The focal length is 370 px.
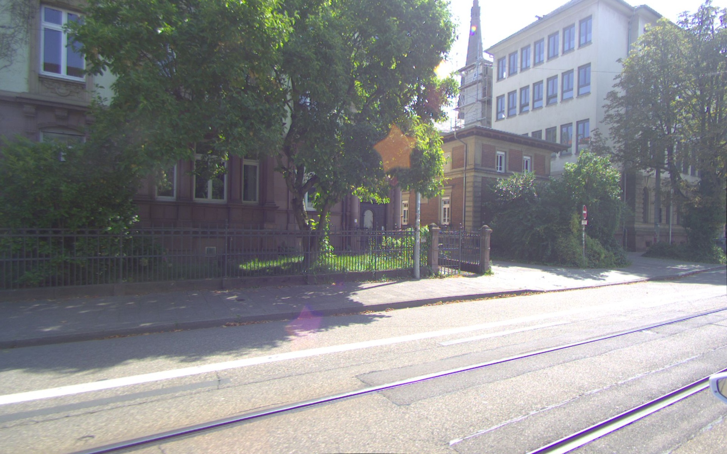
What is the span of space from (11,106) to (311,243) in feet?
32.9

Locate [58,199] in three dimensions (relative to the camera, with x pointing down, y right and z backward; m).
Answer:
(-0.57, -6.04, -7.32)

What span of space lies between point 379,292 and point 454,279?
327 cm

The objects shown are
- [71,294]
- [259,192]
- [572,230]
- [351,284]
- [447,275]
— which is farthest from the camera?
[572,230]

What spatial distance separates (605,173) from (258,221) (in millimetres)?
15078

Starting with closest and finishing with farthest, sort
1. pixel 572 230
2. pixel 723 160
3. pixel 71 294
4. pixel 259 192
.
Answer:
pixel 71 294 < pixel 259 192 < pixel 572 230 < pixel 723 160

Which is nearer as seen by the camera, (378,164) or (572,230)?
(378,164)

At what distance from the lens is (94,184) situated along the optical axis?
7.96 m

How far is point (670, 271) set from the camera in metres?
16.0

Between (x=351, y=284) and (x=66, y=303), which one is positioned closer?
(x=66, y=303)

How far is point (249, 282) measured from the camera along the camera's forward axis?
9.35m

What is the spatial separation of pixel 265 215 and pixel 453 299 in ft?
24.6

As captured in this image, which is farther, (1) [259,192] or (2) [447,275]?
(1) [259,192]

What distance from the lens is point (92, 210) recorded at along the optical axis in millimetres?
7933

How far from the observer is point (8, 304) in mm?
6838

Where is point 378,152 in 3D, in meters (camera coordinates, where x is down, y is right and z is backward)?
(-1.81, 0.29, -9.08)

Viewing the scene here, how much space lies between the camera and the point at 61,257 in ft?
24.8

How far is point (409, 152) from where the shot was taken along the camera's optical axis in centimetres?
861

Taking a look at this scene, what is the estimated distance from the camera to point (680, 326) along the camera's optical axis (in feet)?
20.4

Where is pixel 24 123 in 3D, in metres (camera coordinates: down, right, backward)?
(-3.20, -10.64, -11.62)

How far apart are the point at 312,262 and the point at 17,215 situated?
22.8 ft

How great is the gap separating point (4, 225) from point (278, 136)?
5.43m

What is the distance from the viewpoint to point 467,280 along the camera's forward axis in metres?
11.4
